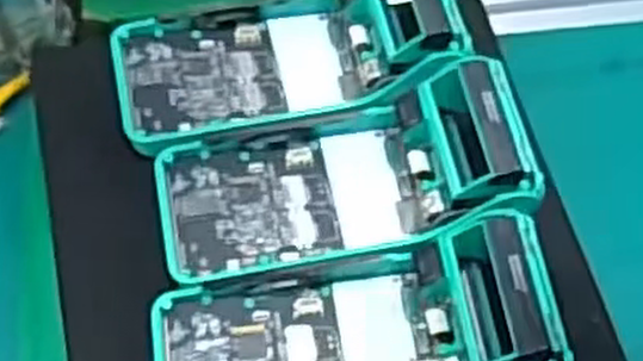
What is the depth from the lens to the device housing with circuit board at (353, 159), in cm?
43.6
